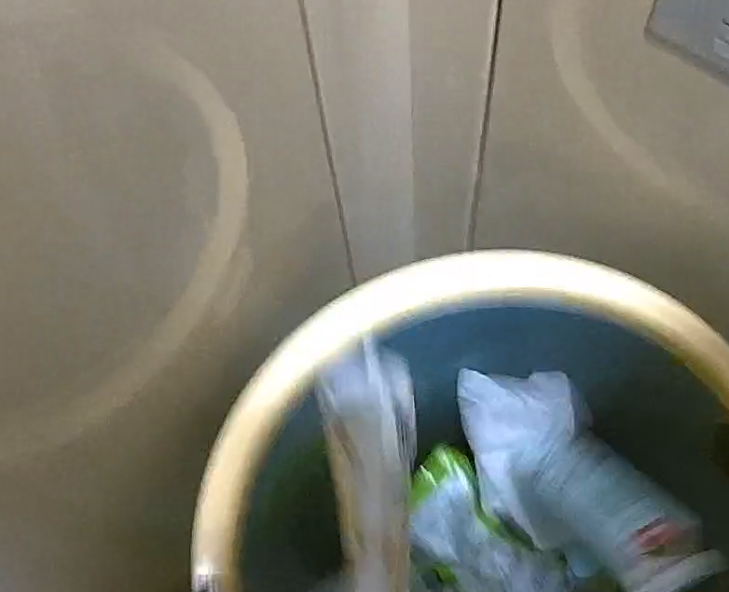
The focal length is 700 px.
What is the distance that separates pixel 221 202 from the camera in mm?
277

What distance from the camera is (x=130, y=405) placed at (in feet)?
0.918

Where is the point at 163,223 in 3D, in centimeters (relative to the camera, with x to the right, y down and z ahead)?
(-7.4, -2.8, 24.9)

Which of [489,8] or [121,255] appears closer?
[121,255]

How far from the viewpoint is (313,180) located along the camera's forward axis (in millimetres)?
338

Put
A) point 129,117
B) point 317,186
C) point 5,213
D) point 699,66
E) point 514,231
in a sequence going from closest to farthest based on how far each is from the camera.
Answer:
point 5,213, point 129,117, point 699,66, point 317,186, point 514,231

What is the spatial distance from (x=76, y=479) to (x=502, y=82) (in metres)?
0.255

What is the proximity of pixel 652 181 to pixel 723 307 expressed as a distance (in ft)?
0.295

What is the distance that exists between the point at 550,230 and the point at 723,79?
0.535ft

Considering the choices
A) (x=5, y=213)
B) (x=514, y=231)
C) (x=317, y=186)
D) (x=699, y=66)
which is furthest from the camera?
(x=514, y=231)

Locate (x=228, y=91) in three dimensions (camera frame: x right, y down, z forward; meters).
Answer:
(-0.049, -0.076, 0.245)

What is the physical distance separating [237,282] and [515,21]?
6.68 inches

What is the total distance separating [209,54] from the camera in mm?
225

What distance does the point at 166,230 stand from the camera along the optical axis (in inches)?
9.94

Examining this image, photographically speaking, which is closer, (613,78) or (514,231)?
(613,78)

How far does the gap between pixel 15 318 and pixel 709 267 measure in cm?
30.8

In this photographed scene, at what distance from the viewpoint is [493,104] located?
1.074 feet

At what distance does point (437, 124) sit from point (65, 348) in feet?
0.735

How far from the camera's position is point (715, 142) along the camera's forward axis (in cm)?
25.8

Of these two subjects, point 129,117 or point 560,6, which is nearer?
point 129,117

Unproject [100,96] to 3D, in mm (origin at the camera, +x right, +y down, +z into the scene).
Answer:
(-77, -61, 189)

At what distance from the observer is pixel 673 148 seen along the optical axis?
0.278m

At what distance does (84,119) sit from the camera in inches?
7.39
